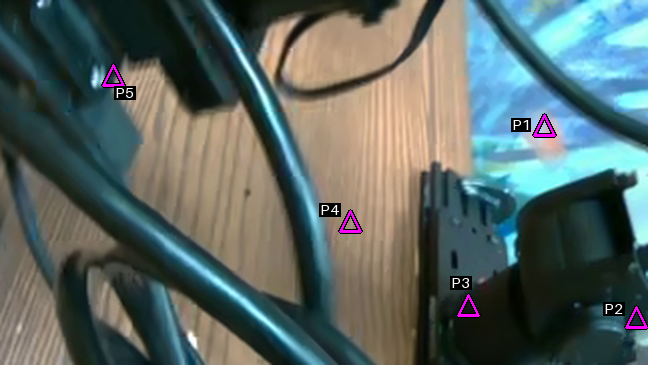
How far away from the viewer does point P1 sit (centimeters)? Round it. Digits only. 101
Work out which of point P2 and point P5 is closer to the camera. point P5
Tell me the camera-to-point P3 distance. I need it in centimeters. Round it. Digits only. 39
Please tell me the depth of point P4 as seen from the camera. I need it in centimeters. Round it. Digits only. 46
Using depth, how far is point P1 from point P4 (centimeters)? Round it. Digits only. 66
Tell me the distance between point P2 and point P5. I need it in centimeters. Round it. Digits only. 27
